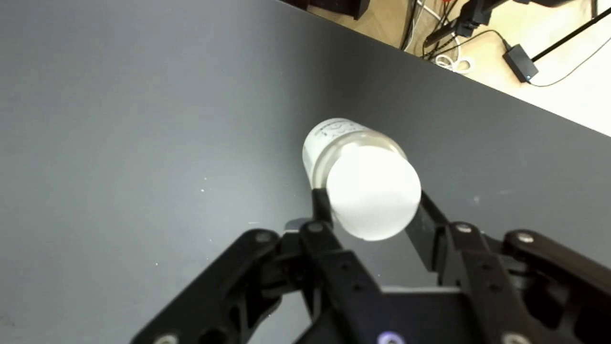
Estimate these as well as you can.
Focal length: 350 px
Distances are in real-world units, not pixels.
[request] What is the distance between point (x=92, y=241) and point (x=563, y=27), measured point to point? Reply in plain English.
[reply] My estimate is 146.3 centimetres.
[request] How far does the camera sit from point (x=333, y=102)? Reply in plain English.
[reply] About 37.5 centimetres.
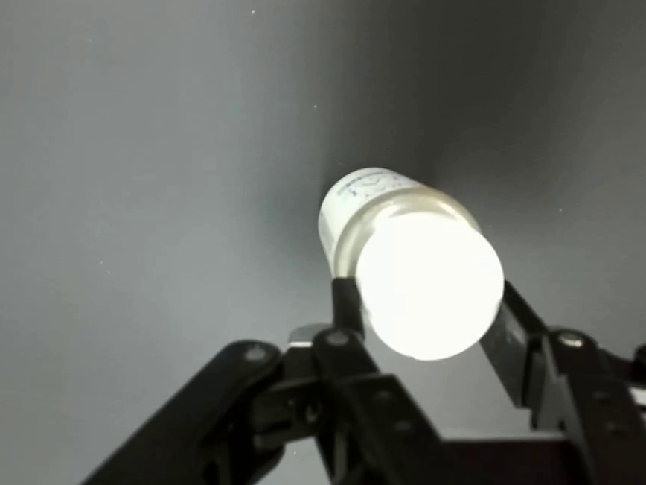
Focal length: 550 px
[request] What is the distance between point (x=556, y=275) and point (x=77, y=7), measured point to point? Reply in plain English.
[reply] My estimate is 24.8 centimetres.
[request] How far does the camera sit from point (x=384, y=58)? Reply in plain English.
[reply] About 24.2 centimetres.
